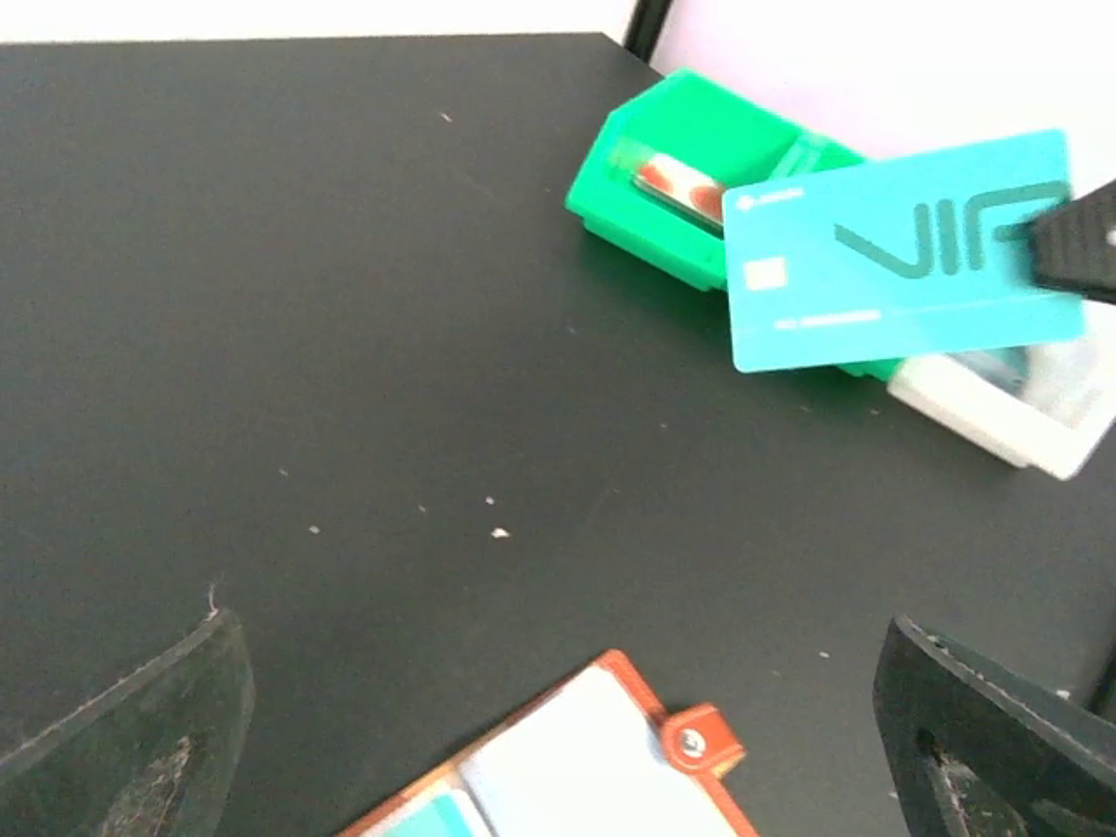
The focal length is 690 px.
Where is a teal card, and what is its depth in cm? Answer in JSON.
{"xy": [893, 257], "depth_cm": 18.4}
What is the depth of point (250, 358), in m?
0.335
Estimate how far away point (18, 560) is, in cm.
24.6
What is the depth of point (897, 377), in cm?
43.5
